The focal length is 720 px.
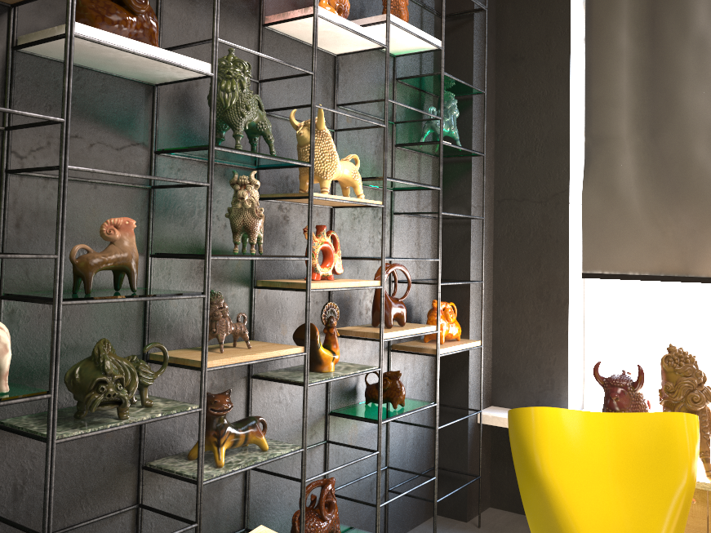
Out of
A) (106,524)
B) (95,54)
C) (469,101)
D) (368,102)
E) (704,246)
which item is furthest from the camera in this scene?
(469,101)

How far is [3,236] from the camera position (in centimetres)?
192

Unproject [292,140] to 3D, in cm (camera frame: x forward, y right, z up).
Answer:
(291, -26, 51)

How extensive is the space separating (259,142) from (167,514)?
1.33 meters

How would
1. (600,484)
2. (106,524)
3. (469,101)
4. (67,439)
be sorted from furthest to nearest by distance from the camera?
(469,101) → (600,484) → (106,524) → (67,439)

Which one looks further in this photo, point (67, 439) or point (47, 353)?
point (47, 353)

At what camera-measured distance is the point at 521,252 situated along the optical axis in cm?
405

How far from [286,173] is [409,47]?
3.28 ft

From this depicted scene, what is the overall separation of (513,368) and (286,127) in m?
2.01

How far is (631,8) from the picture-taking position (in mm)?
3700

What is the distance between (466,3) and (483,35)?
20cm

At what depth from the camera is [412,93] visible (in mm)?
3703

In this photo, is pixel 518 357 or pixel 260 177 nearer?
pixel 260 177

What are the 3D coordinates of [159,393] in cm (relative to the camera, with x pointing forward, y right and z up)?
(240, -64, -41)

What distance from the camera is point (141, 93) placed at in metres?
2.28

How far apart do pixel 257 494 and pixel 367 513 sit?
0.82m

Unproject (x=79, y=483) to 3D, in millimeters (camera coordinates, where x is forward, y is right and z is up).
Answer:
(2165, -809, -634)

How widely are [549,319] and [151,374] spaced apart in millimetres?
2460

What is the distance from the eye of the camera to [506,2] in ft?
13.4

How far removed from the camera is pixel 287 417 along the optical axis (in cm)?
295

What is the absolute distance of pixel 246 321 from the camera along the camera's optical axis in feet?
8.30

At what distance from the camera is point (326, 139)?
108 inches

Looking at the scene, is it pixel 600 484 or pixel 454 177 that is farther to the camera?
pixel 454 177
